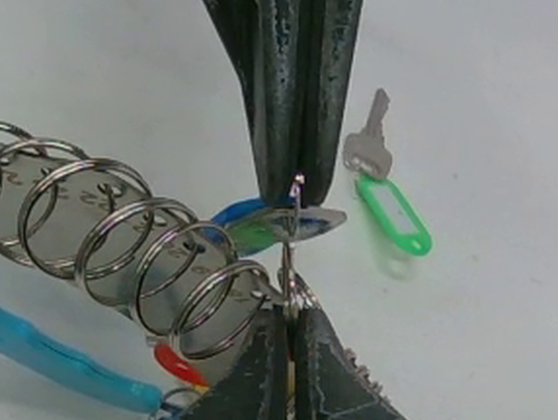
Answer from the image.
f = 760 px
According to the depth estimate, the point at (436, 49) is 40.9 cm from the camera.
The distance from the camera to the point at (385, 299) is 33.4 cm.
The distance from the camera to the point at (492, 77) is 42.7 cm.
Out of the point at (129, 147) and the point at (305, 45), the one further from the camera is the point at (129, 147).
